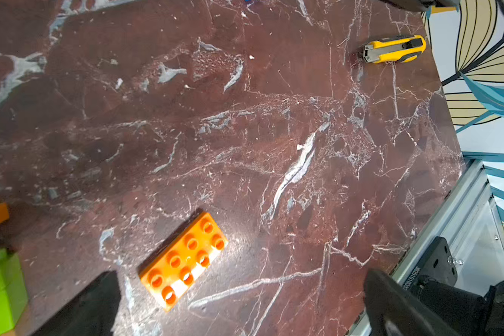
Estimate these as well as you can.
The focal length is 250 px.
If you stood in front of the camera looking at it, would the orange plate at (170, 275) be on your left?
no
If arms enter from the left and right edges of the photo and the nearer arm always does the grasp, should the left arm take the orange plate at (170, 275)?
yes
